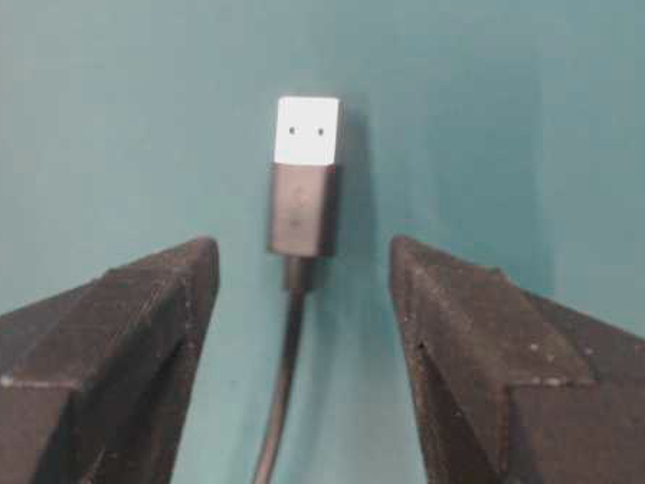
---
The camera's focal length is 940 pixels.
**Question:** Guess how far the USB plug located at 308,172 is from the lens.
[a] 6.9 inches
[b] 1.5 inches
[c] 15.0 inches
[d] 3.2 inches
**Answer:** a

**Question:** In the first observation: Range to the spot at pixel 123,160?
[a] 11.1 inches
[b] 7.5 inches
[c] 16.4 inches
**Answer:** b

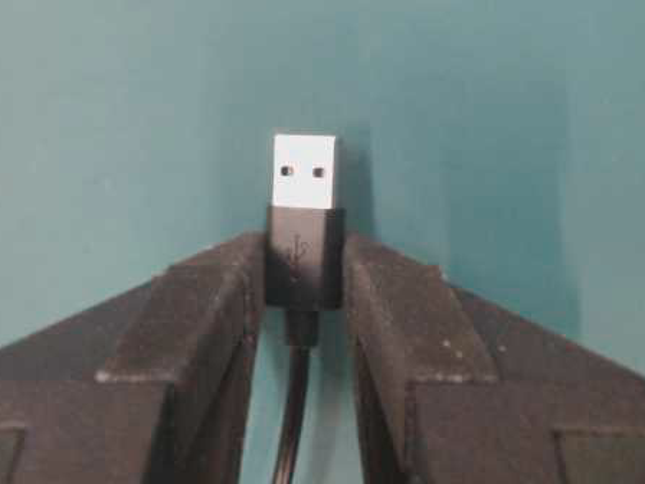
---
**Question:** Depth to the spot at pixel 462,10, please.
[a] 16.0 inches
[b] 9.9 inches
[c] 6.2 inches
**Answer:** c

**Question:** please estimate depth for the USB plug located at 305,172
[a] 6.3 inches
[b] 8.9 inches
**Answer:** a

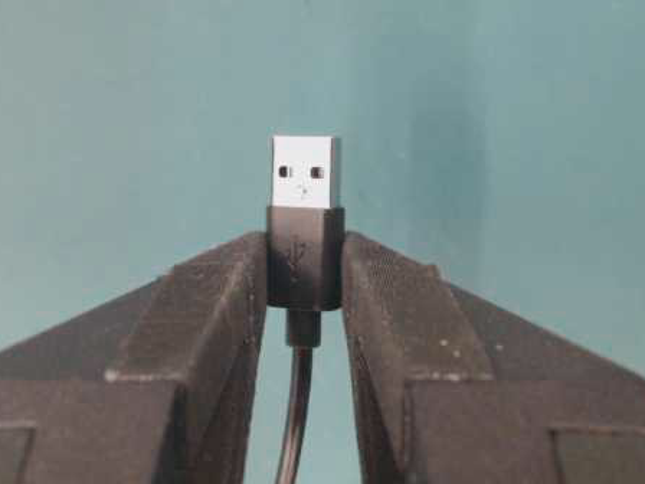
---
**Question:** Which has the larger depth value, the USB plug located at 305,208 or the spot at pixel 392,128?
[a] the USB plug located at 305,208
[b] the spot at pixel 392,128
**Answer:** b

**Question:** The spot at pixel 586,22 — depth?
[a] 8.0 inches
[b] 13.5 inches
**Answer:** a

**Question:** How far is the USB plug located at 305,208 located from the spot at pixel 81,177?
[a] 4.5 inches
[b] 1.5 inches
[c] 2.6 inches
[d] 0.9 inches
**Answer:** c

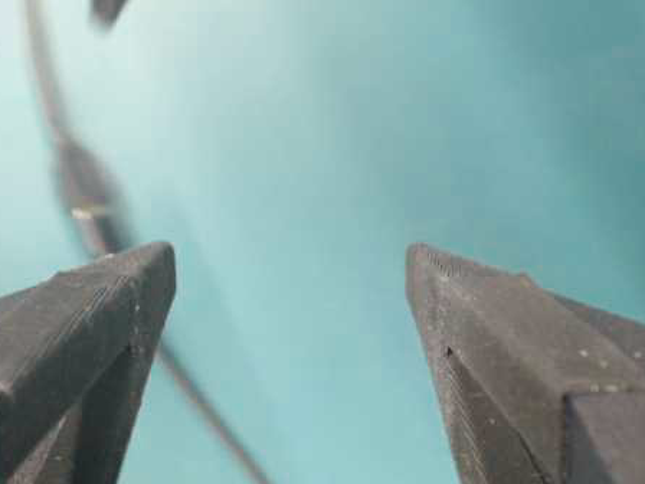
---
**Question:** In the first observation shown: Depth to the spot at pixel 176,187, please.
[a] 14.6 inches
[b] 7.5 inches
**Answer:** b

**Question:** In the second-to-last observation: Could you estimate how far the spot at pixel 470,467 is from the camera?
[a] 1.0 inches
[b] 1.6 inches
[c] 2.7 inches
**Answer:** c

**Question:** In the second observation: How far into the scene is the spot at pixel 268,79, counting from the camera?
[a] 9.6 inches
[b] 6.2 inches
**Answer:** b

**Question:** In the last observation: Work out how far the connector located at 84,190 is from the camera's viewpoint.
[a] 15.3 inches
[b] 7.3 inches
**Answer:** a

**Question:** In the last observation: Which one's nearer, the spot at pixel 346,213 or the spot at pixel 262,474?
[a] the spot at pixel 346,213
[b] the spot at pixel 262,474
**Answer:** b

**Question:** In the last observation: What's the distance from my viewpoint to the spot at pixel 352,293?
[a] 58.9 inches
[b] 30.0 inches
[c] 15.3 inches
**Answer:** c

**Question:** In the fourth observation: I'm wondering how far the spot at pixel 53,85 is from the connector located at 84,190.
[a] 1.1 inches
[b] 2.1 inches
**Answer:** b

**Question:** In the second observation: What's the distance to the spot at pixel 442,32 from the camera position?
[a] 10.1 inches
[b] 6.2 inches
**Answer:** b

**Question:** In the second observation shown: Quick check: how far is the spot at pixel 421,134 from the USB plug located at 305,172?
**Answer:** 0.8 inches

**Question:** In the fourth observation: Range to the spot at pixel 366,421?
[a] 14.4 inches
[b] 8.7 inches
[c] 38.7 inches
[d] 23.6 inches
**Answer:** a

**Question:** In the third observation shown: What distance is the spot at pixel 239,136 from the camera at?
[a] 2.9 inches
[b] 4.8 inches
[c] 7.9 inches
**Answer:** c

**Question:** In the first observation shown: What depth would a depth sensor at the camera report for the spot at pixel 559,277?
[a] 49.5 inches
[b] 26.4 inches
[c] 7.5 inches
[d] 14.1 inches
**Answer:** c

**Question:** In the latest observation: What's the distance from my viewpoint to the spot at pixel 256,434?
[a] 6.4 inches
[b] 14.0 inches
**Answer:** b

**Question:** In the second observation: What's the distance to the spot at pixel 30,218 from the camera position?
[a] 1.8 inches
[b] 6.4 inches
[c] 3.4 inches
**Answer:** b

